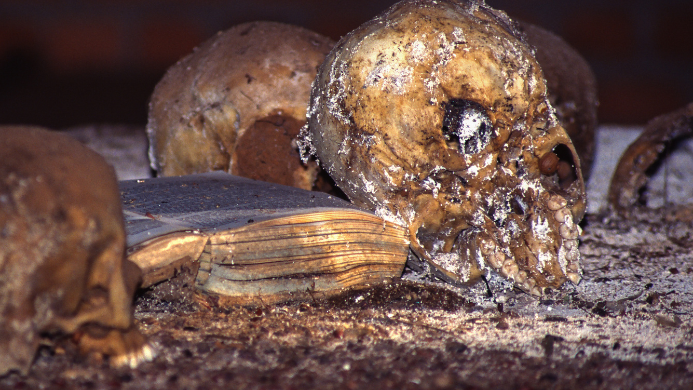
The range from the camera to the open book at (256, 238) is 0.813 m.
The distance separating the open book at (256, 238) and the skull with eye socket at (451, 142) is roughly 0.140 m.
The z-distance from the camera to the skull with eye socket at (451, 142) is 0.844 m.
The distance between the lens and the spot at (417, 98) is 0.833 m.
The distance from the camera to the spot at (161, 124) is 1.019 m.
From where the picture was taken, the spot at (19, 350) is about 0.701 m away.
